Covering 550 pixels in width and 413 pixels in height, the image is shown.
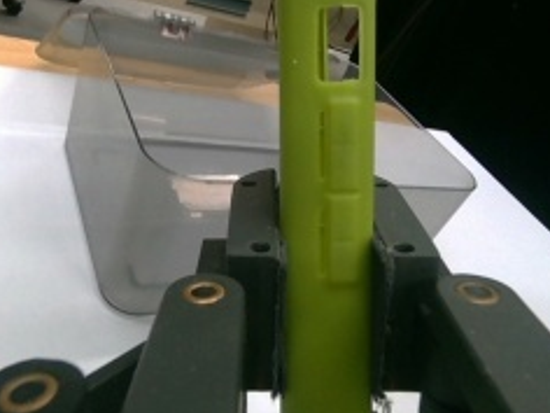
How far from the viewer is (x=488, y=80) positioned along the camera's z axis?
1.511 metres

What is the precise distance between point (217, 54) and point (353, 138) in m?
0.314

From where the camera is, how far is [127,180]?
23.1cm

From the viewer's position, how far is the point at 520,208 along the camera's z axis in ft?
1.926

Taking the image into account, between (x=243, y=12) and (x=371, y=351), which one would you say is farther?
(x=243, y=12)

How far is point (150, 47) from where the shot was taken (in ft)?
1.128

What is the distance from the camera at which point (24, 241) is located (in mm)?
277

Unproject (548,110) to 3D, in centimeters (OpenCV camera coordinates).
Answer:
(72.3, -25.3, 134.1)

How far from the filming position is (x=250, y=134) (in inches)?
17.79

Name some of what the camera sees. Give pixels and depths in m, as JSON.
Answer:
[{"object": "case", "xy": [329, 194], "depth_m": 0.084}]

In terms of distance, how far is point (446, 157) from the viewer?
35.2 cm

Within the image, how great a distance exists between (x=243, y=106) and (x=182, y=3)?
1218mm

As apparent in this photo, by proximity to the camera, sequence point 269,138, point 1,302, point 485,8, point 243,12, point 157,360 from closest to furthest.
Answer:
point 157,360, point 1,302, point 269,138, point 485,8, point 243,12

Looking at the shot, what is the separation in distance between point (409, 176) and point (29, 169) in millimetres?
266

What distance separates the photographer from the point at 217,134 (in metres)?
0.437

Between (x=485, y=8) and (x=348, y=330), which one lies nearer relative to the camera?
(x=348, y=330)

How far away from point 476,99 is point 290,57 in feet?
5.318

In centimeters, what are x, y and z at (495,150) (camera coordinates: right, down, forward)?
(64.1, -16.4, 148.5)
